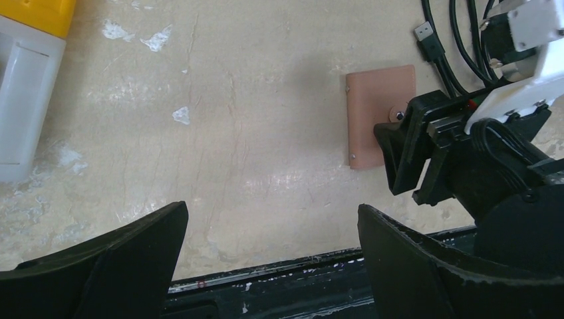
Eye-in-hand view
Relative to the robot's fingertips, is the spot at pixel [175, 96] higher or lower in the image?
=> higher
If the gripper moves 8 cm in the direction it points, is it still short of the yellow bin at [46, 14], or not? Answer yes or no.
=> yes
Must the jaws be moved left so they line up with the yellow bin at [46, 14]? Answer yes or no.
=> yes
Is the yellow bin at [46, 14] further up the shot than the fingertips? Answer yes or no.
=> yes
